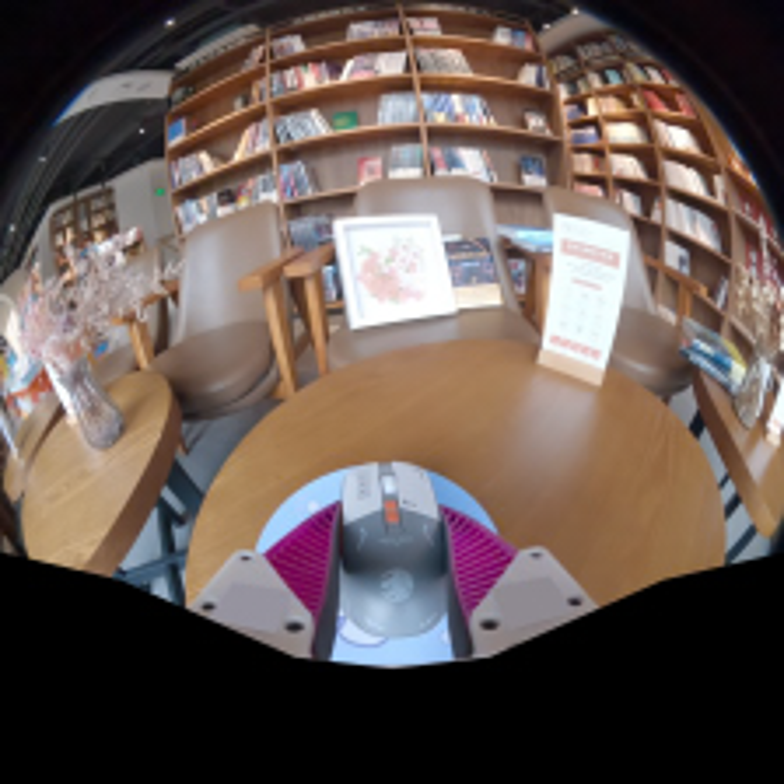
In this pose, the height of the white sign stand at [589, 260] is 20.7 cm.
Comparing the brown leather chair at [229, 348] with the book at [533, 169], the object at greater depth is the book.
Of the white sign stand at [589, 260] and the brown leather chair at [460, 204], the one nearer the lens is the white sign stand.
